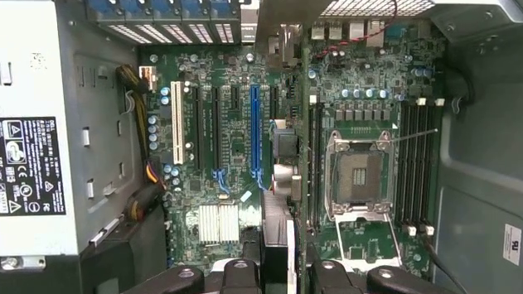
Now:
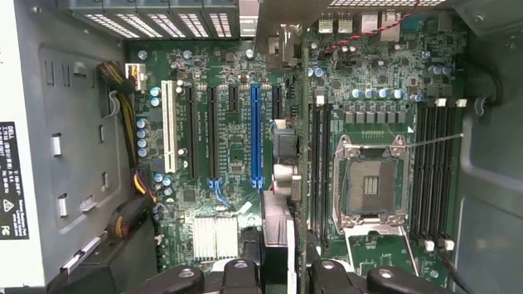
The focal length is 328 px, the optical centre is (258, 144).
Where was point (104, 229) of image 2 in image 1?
[122, 213]
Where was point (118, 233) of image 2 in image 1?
[133, 216]
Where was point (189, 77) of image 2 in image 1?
[195, 78]
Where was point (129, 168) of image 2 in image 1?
[141, 160]
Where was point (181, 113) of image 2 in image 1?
[188, 110]
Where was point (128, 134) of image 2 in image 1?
[141, 129]
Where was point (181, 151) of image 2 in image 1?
[188, 145]
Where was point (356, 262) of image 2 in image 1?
[346, 246]
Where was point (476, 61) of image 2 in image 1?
[453, 65]
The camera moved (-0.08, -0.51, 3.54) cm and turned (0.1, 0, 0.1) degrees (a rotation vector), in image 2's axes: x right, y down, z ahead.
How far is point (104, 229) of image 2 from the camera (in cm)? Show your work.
Match in image 1: (122, 213)
Lens distortion: small
Without the rotation = (122, 213) rotated by (-0.1, 0, -0.1) degrees = (122, 214)
Shift in x = 122 - 104 = 18 px
Pixels from centre = 122 - 258 = -136 px
Depth = (focal length · move right - pixels from centre · move ahead) / shift = (328 · (-0.08) - (-136) · 3.54) / 18 = (-26.24 - (-481.44)) / 18 = 455.2 / 18 = 25.3 cm
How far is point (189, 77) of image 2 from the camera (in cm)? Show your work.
Match in image 1: (195, 78)
Lens distortion: small
Without the rotation = (195, 78) rotated by (-0.1, 0, -0.1) degrees = (195, 79)
Shift in x = 195 - 189 = 6 px, too small to triangulate
Estimated depth ≈ 30.8 cm
